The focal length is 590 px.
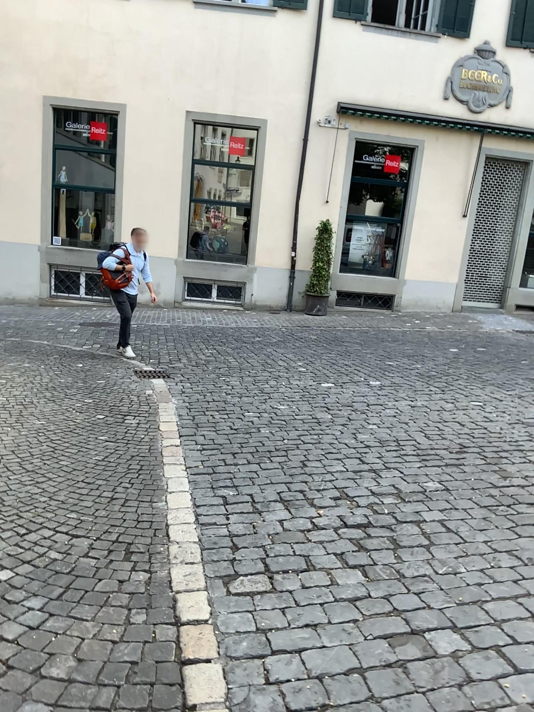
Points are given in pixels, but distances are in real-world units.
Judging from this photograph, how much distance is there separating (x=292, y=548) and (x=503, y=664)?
1.08 m

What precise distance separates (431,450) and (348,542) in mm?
1648

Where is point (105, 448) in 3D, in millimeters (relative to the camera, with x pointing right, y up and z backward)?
(-1144, -661, -4168)

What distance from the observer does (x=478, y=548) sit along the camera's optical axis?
9.47 ft

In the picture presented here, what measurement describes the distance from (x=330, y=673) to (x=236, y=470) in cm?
196

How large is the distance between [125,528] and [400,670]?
1.53 m

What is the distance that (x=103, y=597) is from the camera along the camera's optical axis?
7.68 ft

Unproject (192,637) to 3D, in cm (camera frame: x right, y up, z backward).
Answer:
(-27, -102, -213)

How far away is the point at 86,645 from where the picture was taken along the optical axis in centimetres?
205

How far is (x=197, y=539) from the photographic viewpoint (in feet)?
9.49

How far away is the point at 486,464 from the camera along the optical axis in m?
4.08

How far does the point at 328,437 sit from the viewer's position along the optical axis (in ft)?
15.1

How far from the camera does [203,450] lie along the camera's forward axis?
4223 mm

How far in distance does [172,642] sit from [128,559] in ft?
2.11

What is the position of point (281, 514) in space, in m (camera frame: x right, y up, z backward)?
(0.07, -0.87, -3.22)

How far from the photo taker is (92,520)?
9.92 ft

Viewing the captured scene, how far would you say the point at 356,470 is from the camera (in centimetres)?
393
